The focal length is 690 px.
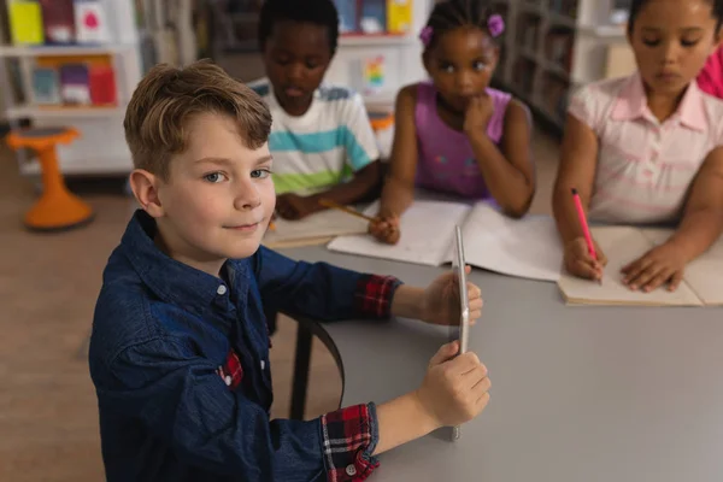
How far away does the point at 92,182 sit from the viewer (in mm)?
3684

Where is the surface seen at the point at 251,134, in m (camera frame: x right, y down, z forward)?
(-0.12, -0.11, 0.72)

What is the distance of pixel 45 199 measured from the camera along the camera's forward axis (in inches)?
122

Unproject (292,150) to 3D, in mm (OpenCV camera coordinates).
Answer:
(-155, -204, 1536)

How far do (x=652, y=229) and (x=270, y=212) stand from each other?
0.78 m

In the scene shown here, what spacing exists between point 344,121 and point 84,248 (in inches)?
69.2

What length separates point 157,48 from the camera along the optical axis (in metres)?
3.96

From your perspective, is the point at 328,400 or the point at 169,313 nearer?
the point at 169,313

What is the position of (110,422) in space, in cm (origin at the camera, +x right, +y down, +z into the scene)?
(-27, 20, 74)

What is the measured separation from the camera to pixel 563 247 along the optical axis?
3.75ft

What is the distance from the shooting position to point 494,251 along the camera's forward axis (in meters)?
1.12

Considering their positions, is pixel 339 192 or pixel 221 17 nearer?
pixel 339 192

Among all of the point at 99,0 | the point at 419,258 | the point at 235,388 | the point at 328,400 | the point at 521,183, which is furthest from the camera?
the point at 99,0

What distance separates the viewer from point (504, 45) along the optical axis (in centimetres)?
584

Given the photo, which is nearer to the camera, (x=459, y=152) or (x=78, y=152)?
(x=459, y=152)

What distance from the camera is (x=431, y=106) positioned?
1.46 metres

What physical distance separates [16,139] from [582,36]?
295 centimetres

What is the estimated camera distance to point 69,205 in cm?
311

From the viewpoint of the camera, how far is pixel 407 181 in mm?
1389

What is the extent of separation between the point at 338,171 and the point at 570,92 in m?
2.86

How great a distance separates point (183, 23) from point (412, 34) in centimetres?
265

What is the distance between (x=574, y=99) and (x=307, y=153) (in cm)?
58

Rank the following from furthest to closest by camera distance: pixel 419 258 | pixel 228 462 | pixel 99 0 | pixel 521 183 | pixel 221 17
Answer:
1. pixel 221 17
2. pixel 99 0
3. pixel 521 183
4. pixel 419 258
5. pixel 228 462
